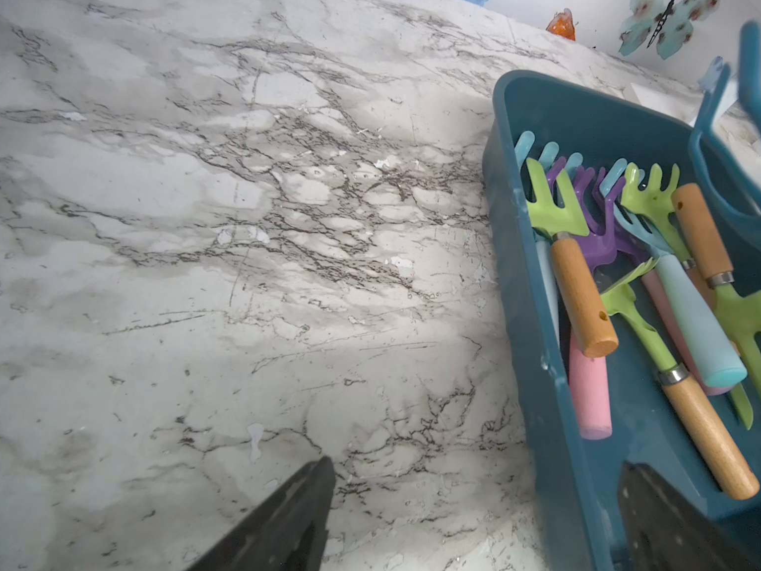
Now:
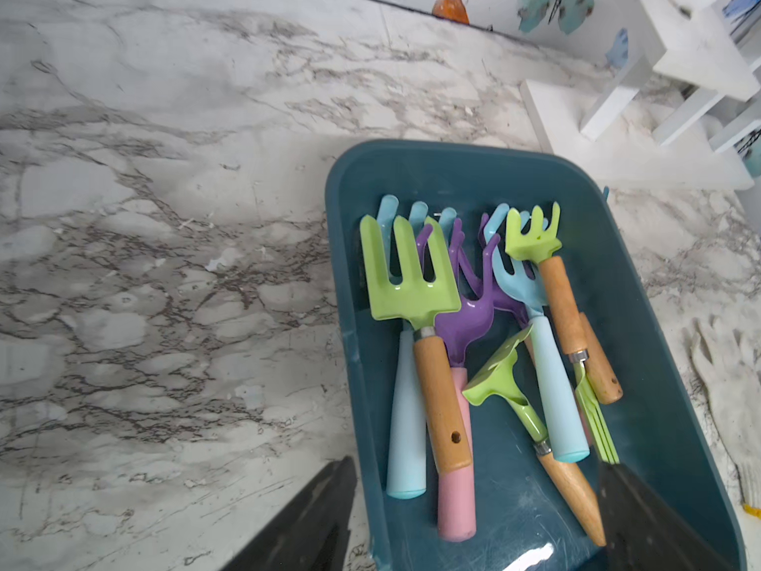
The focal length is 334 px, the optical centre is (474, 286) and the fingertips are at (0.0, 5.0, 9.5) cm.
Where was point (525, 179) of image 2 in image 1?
[646, 142]
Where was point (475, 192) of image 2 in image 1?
[595, 150]
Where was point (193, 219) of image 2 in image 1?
[367, 129]
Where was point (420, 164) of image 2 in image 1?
[558, 110]
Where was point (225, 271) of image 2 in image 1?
[388, 170]
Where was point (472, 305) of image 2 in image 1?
[597, 237]
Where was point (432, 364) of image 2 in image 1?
[574, 258]
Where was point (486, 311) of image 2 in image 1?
[610, 245]
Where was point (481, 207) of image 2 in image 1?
[597, 167]
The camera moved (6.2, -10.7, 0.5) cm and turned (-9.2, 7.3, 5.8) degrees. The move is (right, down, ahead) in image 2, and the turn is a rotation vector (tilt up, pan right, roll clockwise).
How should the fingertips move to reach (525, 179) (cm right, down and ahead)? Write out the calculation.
Match in image 1: (646, 142)
Lens distortion: small
Without the rotation = (646, 142) rotated by (9.2, -7.3, -5.8) degrees = (589, 68)
Disparity in y = 68 - 179 = -111 px
Pixels from centre = 68 - 286 = -218 px
Depth = (focal length * move down - pixels from centre * move ahead) / disparity = (334 * (-10.7) - (-218) * 0.5) / (-111) = (-3573.8 - (-109)) / (-111) = -3464.8 / (-111) = 31.2 cm
Right of the camera: about 4.8 cm
Down from the camera: about -9.4 cm
From the fingertips = (right, down, depth) - fingertips = (4.8, -9.4, 31.2) - (0.0, 5.0, 9.5) = (4.8, -14.4, 21.7) cm
If I closed now, would that point be between the fingertips? no
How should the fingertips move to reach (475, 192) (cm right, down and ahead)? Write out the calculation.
Match in image 1: (595, 150)
Lens distortion: small
Without the rotation = (595, 150) rotated by (9.2, -7.3, -5.8) degrees = (539, 79)
Disparity in y = 79 - 192 = -113 px
Pixels from centre = 79 - 286 = -207 px
Depth = (focal length * move down - pixels from centre * move ahead) / disparity = (334 * (-10.7) - (-207) * 0.5) / (-113) = (-3573.8 - (-103.5)) / (-113) = -3470.3 / (-113) = 30.7 cm
Right of the camera: about 0.1 cm
Down from the camera: about -8.1 cm
From the fingertips = (right, down, depth) - fingertips = (0.1, -8.1, 30.7) - (0.0, 5.0, 9.5) = (0.1, -13.1, 21.2) cm
If I closed now, would that point be between the fingertips? no
